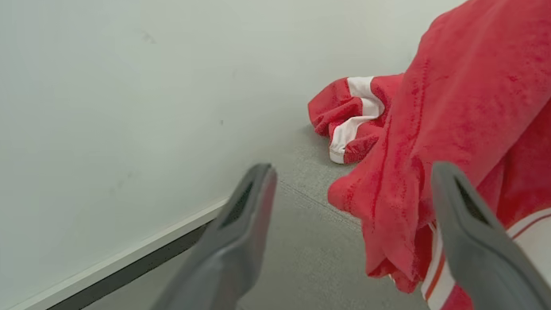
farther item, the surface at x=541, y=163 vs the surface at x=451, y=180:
surface at x=541, y=163
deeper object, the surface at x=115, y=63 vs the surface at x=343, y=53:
surface at x=343, y=53
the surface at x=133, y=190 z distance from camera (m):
0.697
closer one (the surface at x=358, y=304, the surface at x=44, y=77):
surface at x=358, y=304
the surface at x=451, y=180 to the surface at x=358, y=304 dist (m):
0.365
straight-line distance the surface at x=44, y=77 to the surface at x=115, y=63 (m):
0.090
